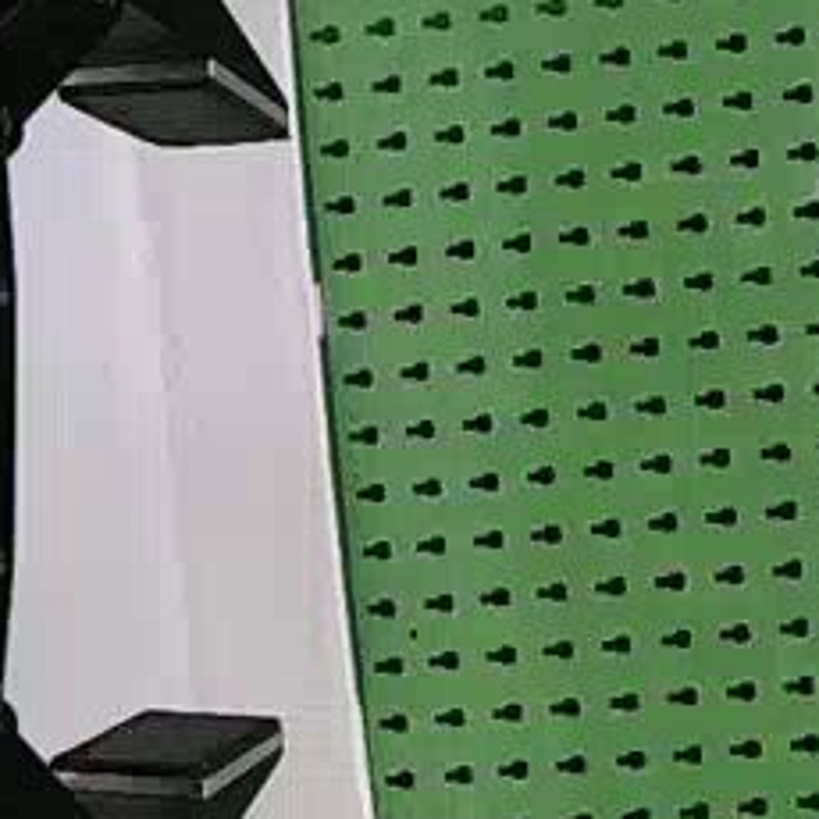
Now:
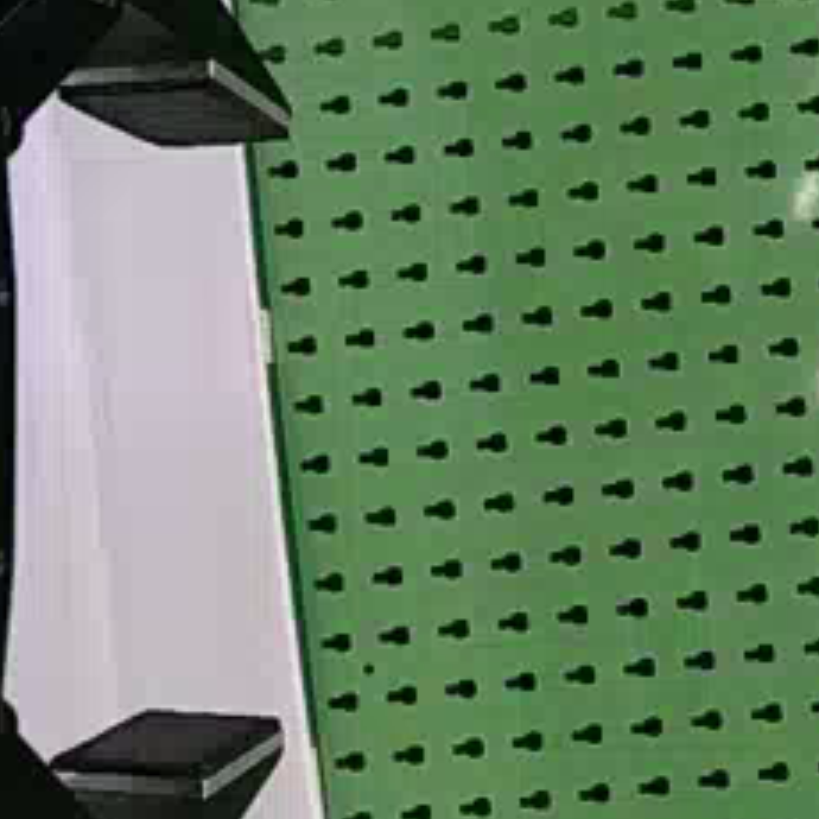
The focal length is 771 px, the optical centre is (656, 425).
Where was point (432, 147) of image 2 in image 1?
[479, 127]
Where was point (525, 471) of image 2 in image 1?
[566, 446]
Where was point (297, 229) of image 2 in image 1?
[348, 207]
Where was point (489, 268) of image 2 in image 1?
[534, 247]
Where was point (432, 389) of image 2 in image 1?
[477, 364]
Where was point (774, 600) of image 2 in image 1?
[809, 575]
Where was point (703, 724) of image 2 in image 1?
[737, 695]
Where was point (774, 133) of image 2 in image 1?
[816, 115]
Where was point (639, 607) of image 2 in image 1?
[677, 579]
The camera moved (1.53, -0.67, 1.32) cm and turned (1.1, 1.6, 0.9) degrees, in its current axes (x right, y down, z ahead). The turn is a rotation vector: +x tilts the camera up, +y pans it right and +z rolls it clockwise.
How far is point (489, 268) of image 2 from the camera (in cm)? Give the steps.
Match in image 1: (534, 247)
Lens distortion: small
Corrected for the turn = (534, 247) rotated by (-1.1, -1.6, -0.9) degrees = (510, 264)
Shift in x = 510 - 489 = 21 px
Pixels from centre = 510 - 656 = -146 px
Depth = (focal length · move right - pixels from centre · move ahead) / shift = (771 · 1.53 - (-146) · 1.32) / 21 = (1179.63 - (-192.72)) / 21 = 1372.35 / 21 = 65.3 cm
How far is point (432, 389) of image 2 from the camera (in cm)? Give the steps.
Match in image 1: (477, 364)
Lens distortion: small
Corrected for the turn = (477, 364) rotated by (-1.1, -1.6, -0.9) degrees = (454, 382)
Shift in x = 454 - 432 = 22 px
Pixels from centre = 454 - 656 = -202 px
Depth = (focal length · move right - pixels from centre · move ahead) / shift = (771 · 1.53 - (-202) · 1.32) / 22 = (1179.63 - (-266.64)) / 22 = 1446.27 / 22 = 65.7 cm
